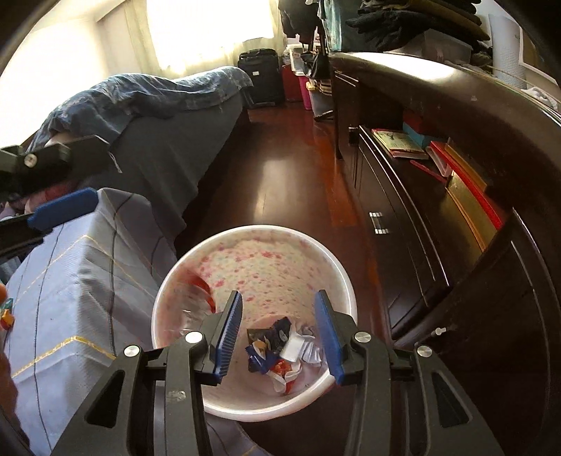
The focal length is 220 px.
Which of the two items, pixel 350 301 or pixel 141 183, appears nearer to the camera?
pixel 350 301

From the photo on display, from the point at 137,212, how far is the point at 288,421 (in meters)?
0.639

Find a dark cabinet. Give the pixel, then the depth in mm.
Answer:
[438, 224], 308 mm

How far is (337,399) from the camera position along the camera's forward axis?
0.436 m

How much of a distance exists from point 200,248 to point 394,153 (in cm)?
50.8

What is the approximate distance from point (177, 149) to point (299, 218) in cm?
57.2

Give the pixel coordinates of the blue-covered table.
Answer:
(70, 280)

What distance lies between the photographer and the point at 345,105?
732 mm

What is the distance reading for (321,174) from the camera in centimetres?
109.1

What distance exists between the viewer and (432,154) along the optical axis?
435 millimetres

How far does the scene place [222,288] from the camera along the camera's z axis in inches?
12.66

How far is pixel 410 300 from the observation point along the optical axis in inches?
14.21

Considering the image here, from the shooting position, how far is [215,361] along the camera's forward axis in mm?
68

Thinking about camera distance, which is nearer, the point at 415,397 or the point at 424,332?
the point at 415,397

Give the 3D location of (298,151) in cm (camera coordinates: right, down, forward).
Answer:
(13.8, -57.6, 129.8)

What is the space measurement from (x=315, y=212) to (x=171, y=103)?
2.401ft

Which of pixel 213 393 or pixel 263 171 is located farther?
pixel 263 171

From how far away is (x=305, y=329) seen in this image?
1.276 feet

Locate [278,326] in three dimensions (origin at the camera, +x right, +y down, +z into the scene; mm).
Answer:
(4, 164, 389)
